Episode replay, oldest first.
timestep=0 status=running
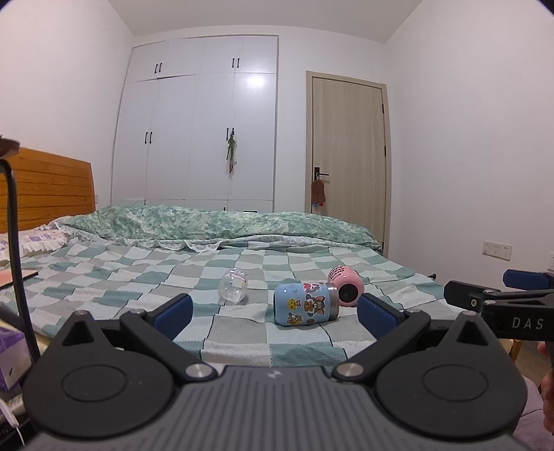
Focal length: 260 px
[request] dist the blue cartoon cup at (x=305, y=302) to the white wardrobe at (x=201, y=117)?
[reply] Straight-line distance, the blue cartoon cup at (x=305, y=302) to the white wardrobe at (x=201, y=117): 2.21 meters.
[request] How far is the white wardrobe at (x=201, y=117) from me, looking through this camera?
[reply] The distance from the camera to the white wardrobe at (x=201, y=117) is 2.15 meters.
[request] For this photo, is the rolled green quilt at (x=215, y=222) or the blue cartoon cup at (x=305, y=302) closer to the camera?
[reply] From the camera's viewpoint, the closer of the rolled green quilt at (x=215, y=222) and the blue cartoon cup at (x=305, y=302) is the blue cartoon cup.
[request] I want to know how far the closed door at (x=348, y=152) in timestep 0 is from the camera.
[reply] The distance between the lens and the closed door at (x=348, y=152) in timestep 0 is 2.29 meters.
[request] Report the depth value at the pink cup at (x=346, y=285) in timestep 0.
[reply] The estimated depth of the pink cup at (x=346, y=285) in timestep 0 from the camera is 0.52 meters.
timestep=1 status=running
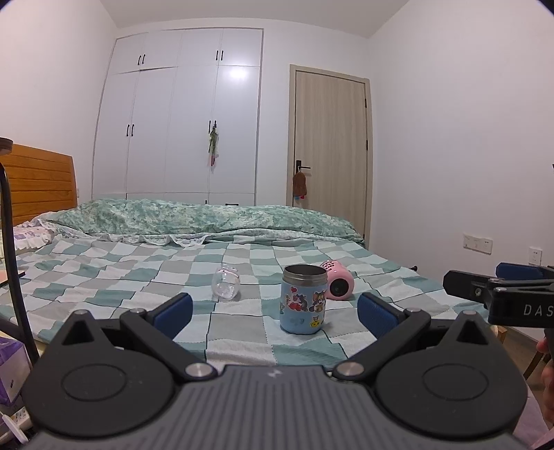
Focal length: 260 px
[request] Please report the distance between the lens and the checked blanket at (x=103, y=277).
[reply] The distance between the camera and the checked blanket at (x=103, y=277) comes out to 0.59 meters.
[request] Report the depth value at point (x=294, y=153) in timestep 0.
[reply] In camera coordinates, point (x=294, y=153) in timestep 0 has a depth of 2.25 meters.
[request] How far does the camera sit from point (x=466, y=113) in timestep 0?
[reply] The z-distance from the camera to point (x=466, y=113) in timestep 0 is 1.24 meters.
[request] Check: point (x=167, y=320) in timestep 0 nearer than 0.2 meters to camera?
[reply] Yes.
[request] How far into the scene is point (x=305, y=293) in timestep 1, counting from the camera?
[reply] The estimated depth of point (x=305, y=293) in timestep 1 from the camera is 0.39 meters.
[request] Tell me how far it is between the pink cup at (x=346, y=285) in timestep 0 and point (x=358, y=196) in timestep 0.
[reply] The straight-line distance between the pink cup at (x=346, y=285) in timestep 0 and point (x=358, y=196) in timestep 0 is 1.97 meters.
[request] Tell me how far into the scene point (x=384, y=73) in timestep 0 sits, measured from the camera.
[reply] The distance between the lens and point (x=384, y=73) in timestep 0 is 2.22 meters.
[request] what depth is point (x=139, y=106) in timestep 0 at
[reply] In camera coordinates, point (x=139, y=106) in timestep 0 has a depth of 2.08 meters.
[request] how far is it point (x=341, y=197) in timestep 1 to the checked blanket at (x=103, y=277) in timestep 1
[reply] A string stretched from point (x=341, y=197) in timestep 1 to the checked blanket at (x=103, y=277) in timestep 1 would measure 2.16 meters.
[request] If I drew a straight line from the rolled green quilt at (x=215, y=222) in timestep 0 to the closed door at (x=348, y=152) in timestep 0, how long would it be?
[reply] The distance separating the rolled green quilt at (x=215, y=222) in timestep 0 and the closed door at (x=348, y=152) in timestep 0 is roughly 1.59 meters.
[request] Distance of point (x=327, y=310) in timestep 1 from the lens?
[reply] In camera coordinates, point (x=327, y=310) in timestep 1 has a depth of 0.48 meters.
